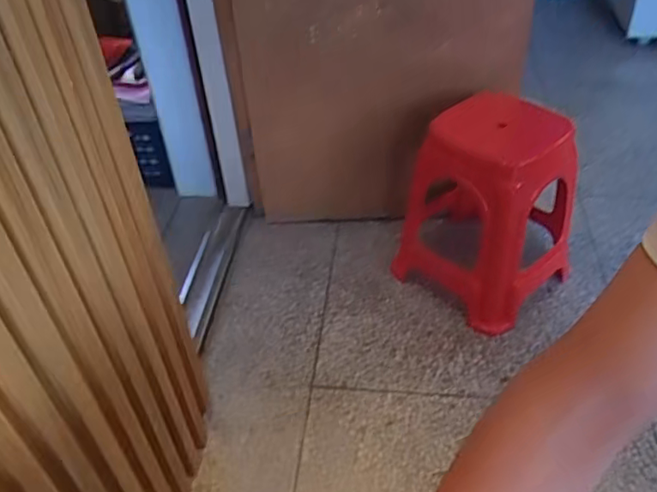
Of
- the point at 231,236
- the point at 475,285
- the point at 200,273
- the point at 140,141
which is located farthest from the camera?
the point at 140,141

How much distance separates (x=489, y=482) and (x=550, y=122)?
1366 millimetres

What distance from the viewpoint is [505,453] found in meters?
0.337

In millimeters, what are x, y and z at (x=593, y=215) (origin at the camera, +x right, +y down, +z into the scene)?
(891, -103, 2040)

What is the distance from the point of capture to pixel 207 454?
144.9 cm

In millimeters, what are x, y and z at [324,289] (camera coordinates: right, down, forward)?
(-12, 138, 1927)

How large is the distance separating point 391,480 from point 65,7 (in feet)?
3.704

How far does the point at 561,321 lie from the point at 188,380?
1042 millimetres

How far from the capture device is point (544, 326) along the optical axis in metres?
1.699

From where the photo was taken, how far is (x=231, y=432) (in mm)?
1496

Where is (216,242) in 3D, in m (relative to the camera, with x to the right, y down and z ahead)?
(-0.373, -0.013, 2.018)

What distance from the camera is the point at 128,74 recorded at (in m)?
2.450

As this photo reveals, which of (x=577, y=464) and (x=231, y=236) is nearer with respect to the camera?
(x=577, y=464)

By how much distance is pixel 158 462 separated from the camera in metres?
1.247

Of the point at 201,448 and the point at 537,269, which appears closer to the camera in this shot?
the point at 201,448

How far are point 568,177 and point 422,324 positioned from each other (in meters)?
0.568

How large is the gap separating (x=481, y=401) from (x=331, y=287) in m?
0.575

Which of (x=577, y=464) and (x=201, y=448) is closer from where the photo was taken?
(x=577, y=464)

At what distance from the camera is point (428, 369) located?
1.616 m

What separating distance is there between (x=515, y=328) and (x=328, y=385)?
1.866 feet

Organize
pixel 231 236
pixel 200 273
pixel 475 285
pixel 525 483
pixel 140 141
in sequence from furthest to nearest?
pixel 140 141 → pixel 231 236 → pixel 200 273 → pixel 475 285 → pixel 525 483

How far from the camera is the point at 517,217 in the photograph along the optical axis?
1.509 m

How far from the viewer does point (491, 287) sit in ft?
5.233
